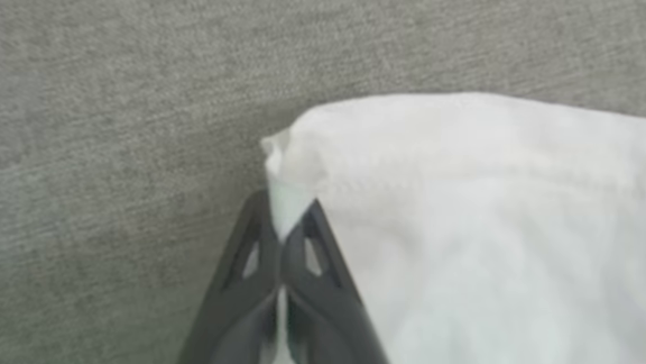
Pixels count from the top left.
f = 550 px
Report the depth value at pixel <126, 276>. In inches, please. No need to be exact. 4 inches
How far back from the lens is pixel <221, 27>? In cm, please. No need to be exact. 11 centimetres
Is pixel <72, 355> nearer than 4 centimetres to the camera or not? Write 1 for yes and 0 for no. 0
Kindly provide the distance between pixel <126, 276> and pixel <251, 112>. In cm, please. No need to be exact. 4 centimetres
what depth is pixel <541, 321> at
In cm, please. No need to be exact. 14 centimetres
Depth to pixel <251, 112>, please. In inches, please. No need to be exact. 4 inches
